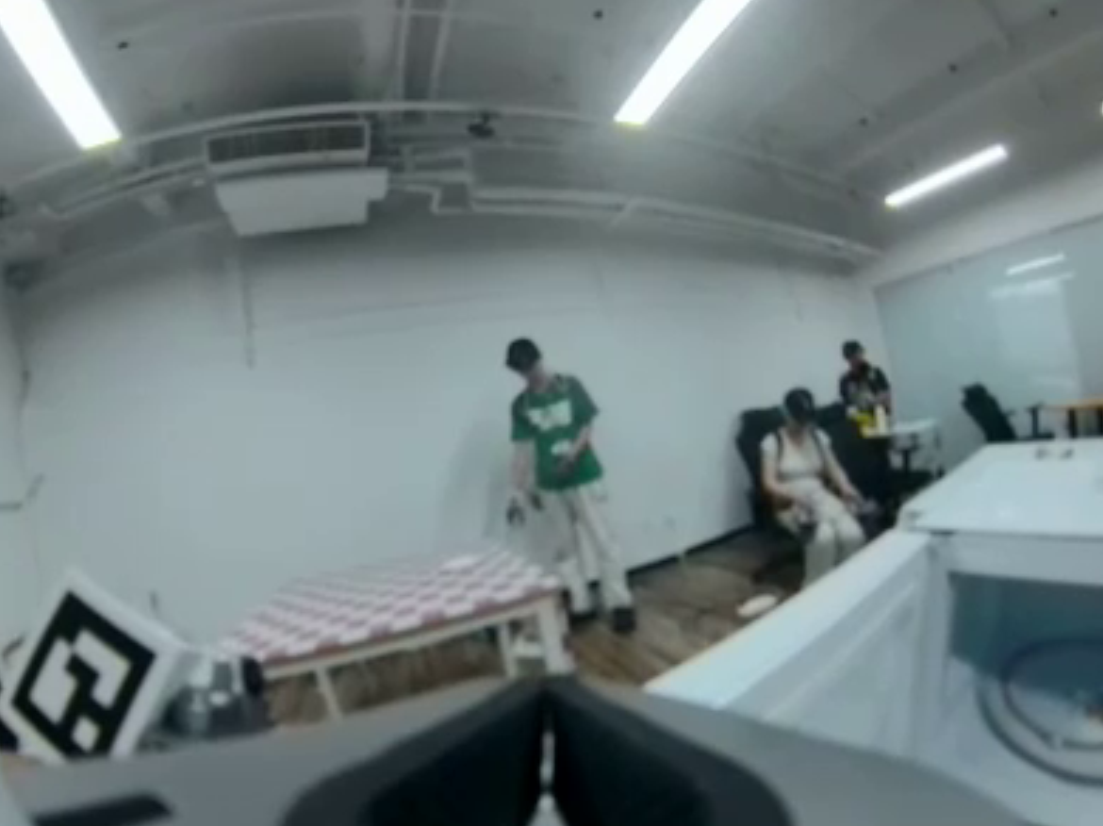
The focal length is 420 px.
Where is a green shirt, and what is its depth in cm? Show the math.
Position in the image: (544, 420)
Endpoints: (550, 380), (560, 490)
Apparent size = sqrt((560 - 550)^2 + (490 - 380)^2) = 110 px
Actual size ≈ 65.8 cm
Depth = focal length * actual size / apparent size = 420 * 65.8 / 110 = 251.2 cm
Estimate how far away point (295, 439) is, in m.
2.530
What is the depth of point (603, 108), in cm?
276.3
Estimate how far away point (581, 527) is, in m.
2.648
